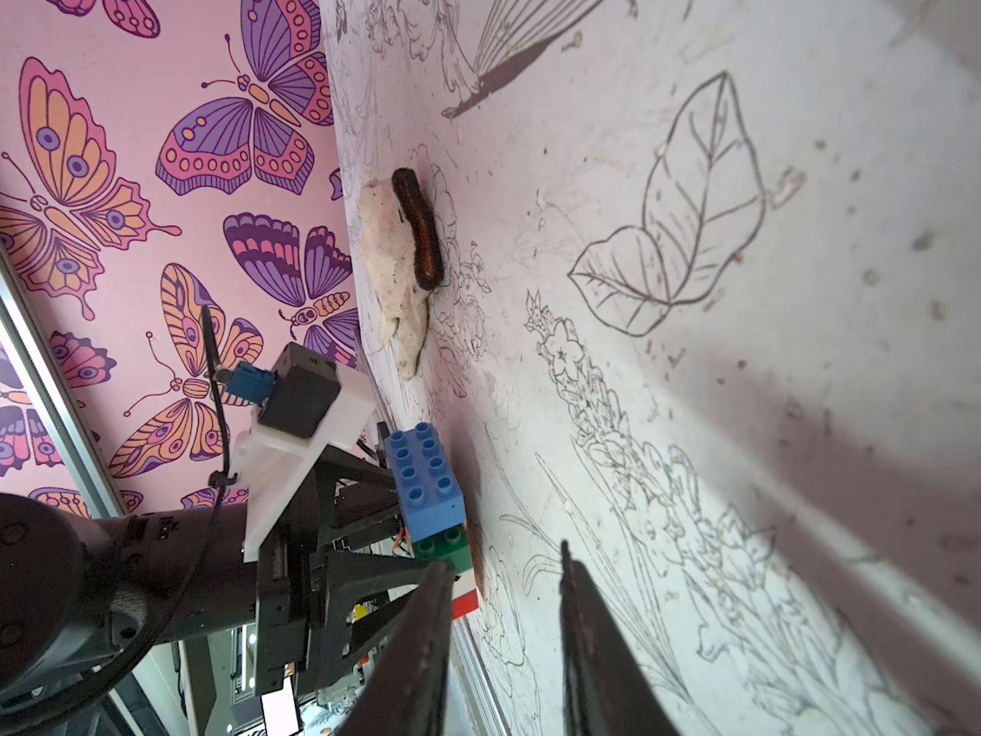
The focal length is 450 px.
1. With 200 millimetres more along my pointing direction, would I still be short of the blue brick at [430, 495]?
No
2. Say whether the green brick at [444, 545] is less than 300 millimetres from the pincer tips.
Yes
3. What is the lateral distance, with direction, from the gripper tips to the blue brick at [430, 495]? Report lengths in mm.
41 millimetres left
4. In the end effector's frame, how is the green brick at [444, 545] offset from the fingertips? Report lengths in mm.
36 millimetres left, then 135 millimetres down, then 122 millimetres forward
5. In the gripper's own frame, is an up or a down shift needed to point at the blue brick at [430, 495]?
Down
